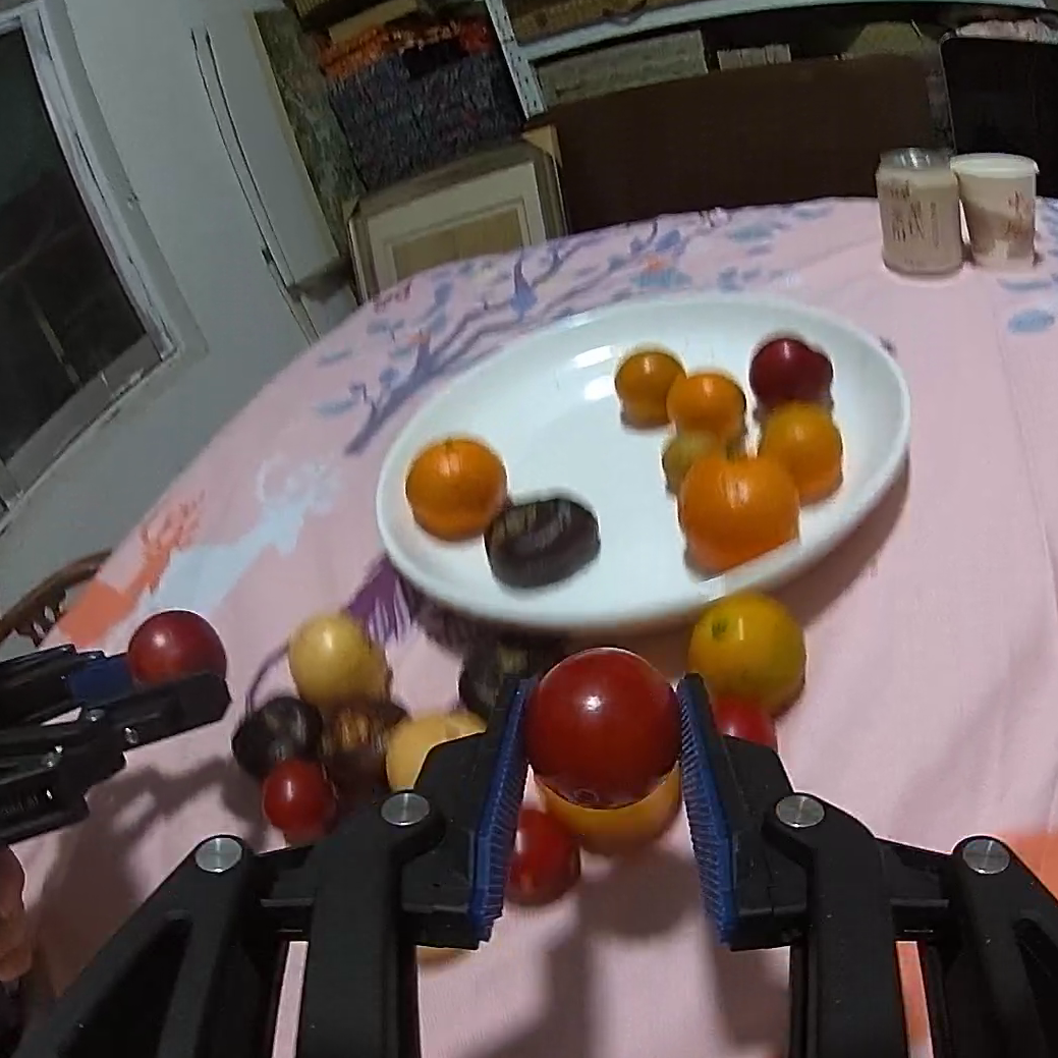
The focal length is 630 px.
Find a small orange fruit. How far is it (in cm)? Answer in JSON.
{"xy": [456, 481], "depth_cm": 27.3}
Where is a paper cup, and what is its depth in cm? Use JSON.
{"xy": [994, 182], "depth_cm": 33.7}
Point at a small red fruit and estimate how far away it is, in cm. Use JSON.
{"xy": [547, 867], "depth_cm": 15.5}
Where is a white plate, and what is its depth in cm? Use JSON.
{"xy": [541, 402], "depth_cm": 37.3}
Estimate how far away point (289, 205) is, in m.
1.36
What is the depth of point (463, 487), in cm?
27.4
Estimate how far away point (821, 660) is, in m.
0.20
